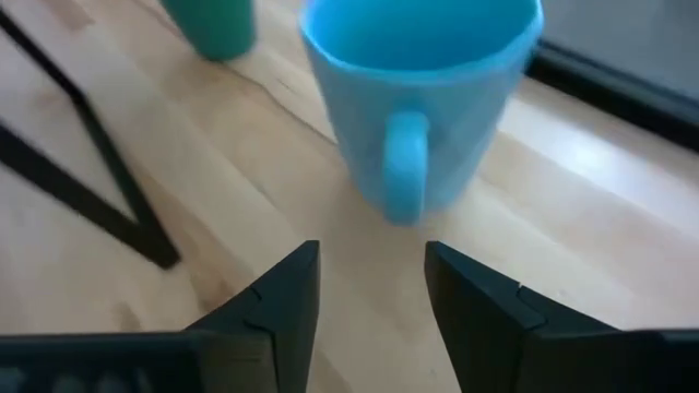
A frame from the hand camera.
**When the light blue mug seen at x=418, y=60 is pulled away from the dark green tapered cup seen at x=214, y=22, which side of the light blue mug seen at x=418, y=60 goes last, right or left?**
Left.

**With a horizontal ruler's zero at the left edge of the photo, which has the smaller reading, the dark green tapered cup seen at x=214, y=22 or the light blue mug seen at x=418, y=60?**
The dark green tapered cup.

